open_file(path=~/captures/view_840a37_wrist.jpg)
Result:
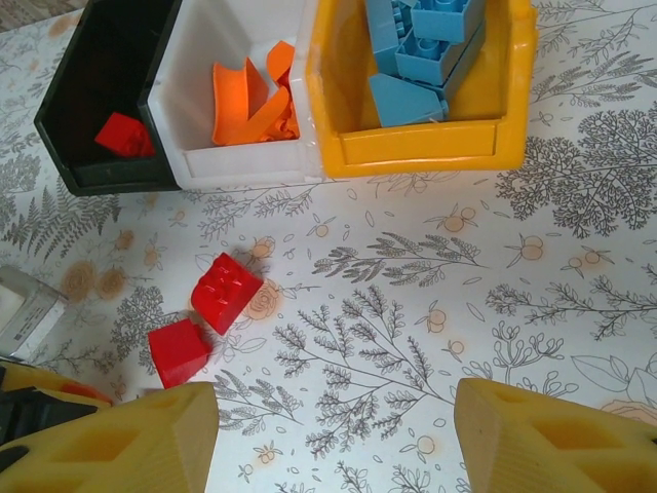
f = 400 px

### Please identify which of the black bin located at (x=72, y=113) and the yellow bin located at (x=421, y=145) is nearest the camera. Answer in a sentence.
The nearer to the camera, of the black bin located at (x=72, y=113) and the yellow bin located at (x=421, y=145), is the yellow bin.

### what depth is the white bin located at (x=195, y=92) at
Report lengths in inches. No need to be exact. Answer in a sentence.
The camera depth at the white bin located at (x=195, y=92) is 12 inches.

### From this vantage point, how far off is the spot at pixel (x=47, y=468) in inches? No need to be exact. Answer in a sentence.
The distance from the camera to the spot at pixel (x=47, y=468) is 2 inches.

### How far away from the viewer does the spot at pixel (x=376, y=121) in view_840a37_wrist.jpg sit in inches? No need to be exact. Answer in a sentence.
The distance from the camera to the spot at pixel (x=376, y=121) in view_840a37_wrist.jpg is 11 inches.

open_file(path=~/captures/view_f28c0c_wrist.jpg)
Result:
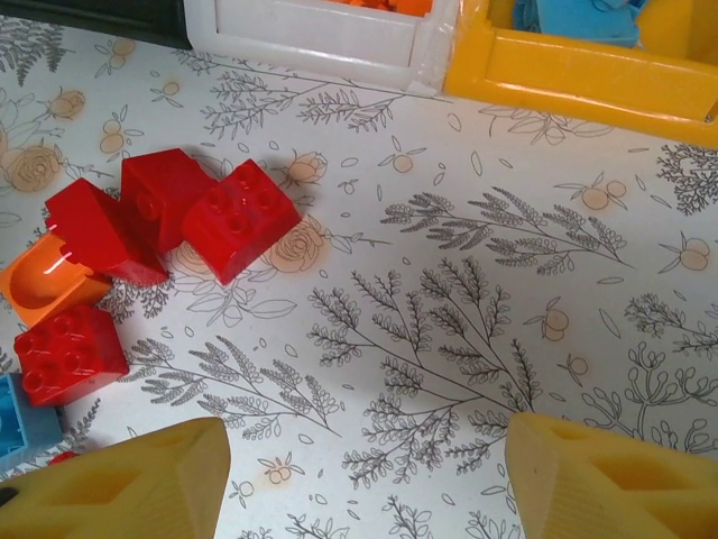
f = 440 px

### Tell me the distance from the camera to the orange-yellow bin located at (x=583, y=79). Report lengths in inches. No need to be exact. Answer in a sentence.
The range from the camera to the orange-yellow bin located at (x=583, y=79) is 7 inches.

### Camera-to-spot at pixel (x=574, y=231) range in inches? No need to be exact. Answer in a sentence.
The picture puts the spot at pixel (x=574, y=231) at a depth of 8 inches.

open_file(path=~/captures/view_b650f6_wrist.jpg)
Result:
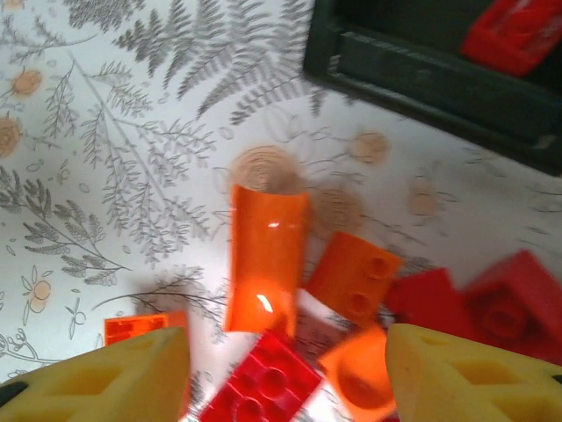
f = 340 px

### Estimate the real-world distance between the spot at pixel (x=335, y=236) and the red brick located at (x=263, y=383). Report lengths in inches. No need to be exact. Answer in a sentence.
The straight-line distance between the spot at pixel (x=335, y=236) and the red brick located at (x=263, y=383) is 3 inches.

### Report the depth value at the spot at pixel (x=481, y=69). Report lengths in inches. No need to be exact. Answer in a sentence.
From the lens, the spot at pixel (x=481, y=69) is about 5 inches away.

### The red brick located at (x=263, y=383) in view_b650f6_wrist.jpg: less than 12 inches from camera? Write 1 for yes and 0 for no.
1

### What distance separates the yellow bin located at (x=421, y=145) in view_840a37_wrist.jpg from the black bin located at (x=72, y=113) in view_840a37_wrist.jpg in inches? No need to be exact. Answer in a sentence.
The estimated distance from the black bin located at (x=72, y=113) in view_840a37_wrist.jpg to the yellow bin located at (x=421, y=145) in view_840a37_wrist.jpg is 12 inches.

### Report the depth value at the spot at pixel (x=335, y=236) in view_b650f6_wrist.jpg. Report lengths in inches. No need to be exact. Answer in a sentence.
The distance between the lens and the spot at pixel (x=335, y=236) in view_b650f6_wrist.jpg is 6 inches.

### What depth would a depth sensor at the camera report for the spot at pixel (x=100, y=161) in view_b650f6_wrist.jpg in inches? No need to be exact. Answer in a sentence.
The estimated depth of the spot at pixel (x=100, y=161) in view_b650f6_wrist.jpg from the camera is 8 inches.

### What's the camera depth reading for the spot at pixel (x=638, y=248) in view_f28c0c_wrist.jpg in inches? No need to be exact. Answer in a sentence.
The camera is separated from the spot at pixel (x=638, y=248) in view_f28c0c_wrist.jpg by 8 inches.

